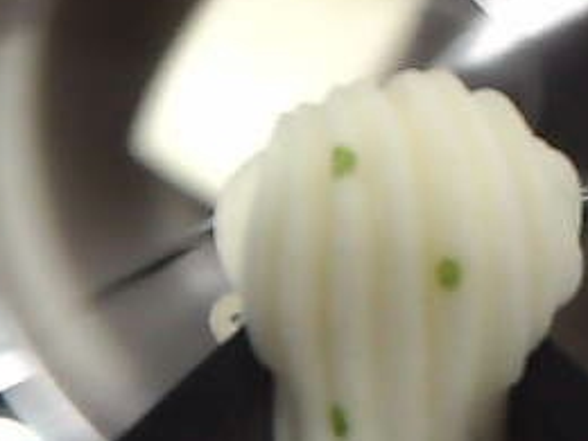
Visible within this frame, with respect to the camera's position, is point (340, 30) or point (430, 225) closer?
point (430, 225)

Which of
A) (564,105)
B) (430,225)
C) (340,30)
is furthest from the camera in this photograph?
(564,105)

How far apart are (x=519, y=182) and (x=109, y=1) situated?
10.7cm

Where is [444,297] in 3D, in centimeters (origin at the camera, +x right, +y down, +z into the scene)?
(1.5, 0.8, 10.4)

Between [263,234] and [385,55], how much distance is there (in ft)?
0.284

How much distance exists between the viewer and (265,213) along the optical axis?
0.112 m

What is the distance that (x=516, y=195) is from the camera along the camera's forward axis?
0.353ft

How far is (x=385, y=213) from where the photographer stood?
10.5cm

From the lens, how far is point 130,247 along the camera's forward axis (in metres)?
0.204

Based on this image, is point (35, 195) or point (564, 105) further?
point (564, 105)

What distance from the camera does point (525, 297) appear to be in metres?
0.105

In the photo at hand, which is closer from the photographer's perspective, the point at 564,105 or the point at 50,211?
the point at 50,211

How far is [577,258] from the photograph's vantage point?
0.361ft

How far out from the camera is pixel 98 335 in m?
0.189

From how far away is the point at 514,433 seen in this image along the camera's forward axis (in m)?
0.100

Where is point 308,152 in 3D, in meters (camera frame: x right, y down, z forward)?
(0.002, -0.007, 0.111)

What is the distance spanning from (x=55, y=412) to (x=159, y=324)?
2.6 centimetres

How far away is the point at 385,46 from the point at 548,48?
0.171 feet

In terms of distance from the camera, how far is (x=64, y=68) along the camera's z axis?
7.40 inches

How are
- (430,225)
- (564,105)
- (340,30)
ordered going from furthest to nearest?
(564,105) > (340,30) > (430,225)

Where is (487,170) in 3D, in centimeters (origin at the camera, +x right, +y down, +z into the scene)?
(2.1, -0.5, 10.8)

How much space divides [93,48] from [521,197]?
108 millimetres
